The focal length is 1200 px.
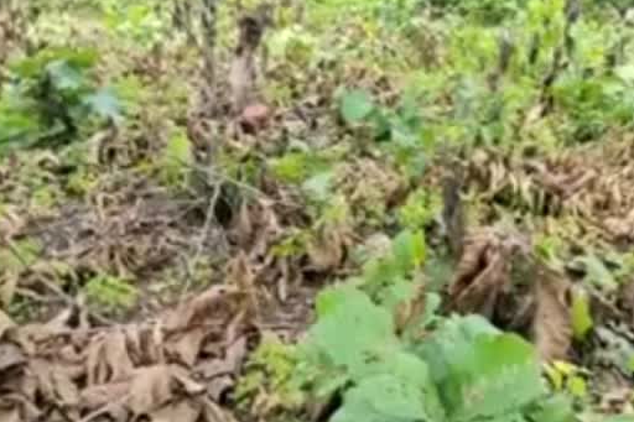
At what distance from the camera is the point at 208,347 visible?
212cm

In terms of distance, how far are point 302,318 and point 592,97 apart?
1.63m

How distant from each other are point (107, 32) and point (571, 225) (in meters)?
2.75

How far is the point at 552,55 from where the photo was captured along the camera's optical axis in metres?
3.71

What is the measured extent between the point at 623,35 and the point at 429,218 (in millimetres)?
1898

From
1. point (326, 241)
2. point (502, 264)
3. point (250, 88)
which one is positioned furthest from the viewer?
point (250, 88)

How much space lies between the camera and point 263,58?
12.8 feet

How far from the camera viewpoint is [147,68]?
409 cm

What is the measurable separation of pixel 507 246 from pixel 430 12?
13.5 feet

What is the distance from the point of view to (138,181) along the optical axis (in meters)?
3.00

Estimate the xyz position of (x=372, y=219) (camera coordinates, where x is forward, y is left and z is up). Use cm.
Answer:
(271, -12, -2)

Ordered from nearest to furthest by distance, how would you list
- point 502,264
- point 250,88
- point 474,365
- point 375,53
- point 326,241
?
point 474,365 → point 502,264 → point 326,241 → point 250,88 → point 375,53

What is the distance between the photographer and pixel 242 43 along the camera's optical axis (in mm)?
3411

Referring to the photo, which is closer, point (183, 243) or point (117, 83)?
point (183, 243)

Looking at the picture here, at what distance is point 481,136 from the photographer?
301 centimetres

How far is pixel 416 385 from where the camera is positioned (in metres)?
1.55

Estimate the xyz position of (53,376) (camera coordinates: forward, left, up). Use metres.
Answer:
(2.04, 0.44, -0.28)

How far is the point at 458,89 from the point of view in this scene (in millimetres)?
3378

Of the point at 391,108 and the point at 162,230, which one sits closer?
the point at 162,230

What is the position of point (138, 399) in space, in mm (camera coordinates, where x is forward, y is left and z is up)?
(1948, 288, -303)

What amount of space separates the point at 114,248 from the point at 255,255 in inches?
12.2

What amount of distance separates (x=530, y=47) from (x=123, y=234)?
5.36 feet
